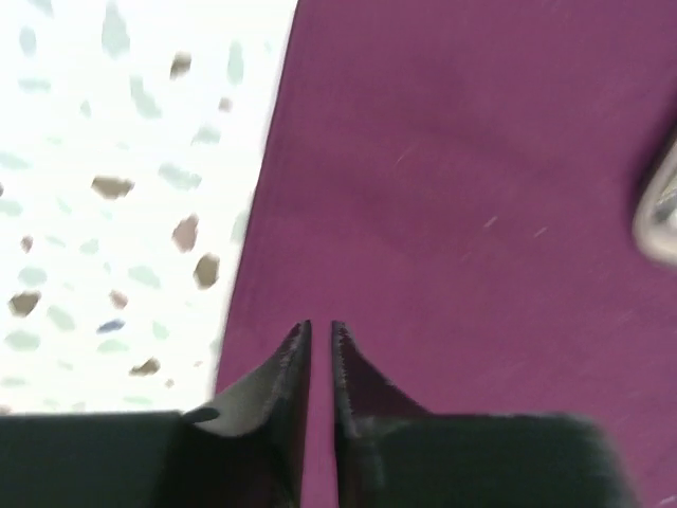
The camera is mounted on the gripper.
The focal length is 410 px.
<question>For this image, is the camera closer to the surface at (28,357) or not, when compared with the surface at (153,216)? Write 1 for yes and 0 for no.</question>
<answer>0</answer>
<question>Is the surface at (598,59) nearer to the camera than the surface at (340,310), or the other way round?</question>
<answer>The surface at (598,59).</answer>
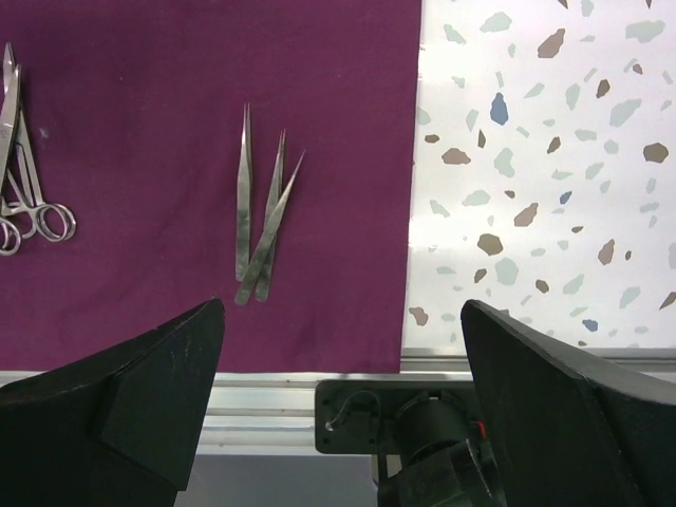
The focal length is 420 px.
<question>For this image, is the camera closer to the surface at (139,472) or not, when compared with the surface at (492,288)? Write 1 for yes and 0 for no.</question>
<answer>1</answer>
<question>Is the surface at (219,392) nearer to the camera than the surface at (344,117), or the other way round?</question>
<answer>The surface at (344,117).</answer>
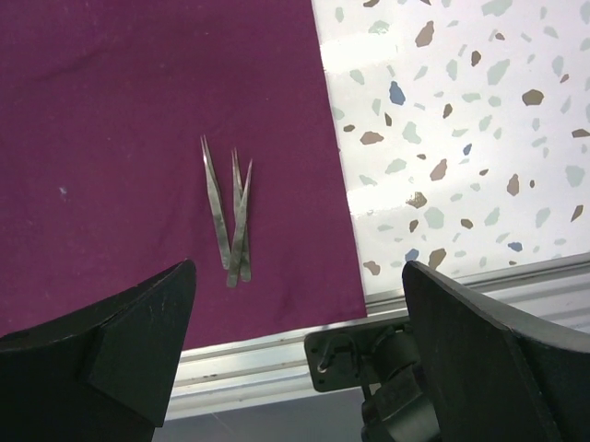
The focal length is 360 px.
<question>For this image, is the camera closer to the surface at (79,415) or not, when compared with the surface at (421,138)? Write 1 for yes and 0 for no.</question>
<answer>1</answer>
